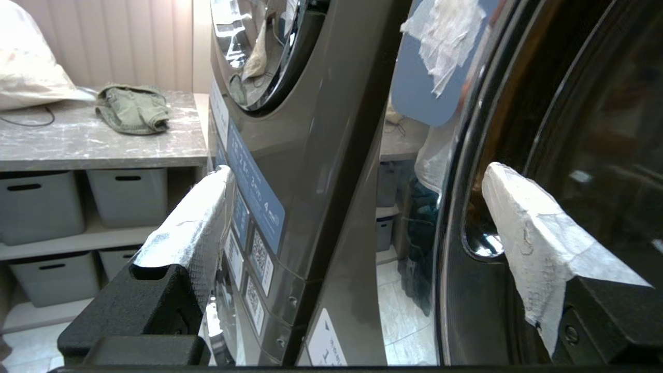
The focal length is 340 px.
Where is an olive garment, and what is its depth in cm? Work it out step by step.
Position in the image: (131, 108)
Opposite edges: (96, 106), (169, 114)
Size in pixels = √((169 − 96)² + (114 − 106)²) = 73 px
True size ≈ 25.5 cm
Depth = focal length × true size ÷ size in pixels = 340 × 25.5 ÷ 73 = 118.8 cm
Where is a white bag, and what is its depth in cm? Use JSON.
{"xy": [25, 77], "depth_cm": 104.8}
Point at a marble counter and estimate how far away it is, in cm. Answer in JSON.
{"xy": [103, 144], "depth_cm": 107.6}
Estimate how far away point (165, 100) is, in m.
1.393
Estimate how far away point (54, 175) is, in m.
1.088
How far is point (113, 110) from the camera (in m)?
1.182
